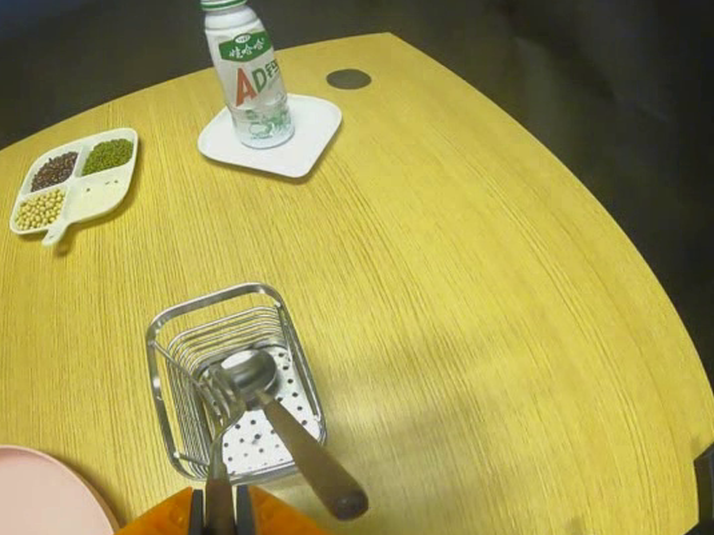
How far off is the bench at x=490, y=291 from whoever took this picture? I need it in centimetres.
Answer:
32.2 centimetres.
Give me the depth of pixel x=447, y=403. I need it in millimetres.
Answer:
268 millimetres.
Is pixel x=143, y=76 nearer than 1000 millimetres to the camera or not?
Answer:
Yes.
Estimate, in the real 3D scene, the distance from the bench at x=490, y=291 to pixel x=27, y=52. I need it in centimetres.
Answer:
66.8 centimetres.
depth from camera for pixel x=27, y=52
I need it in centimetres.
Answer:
42.3 centimetres.
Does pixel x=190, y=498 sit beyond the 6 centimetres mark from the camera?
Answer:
Yes.
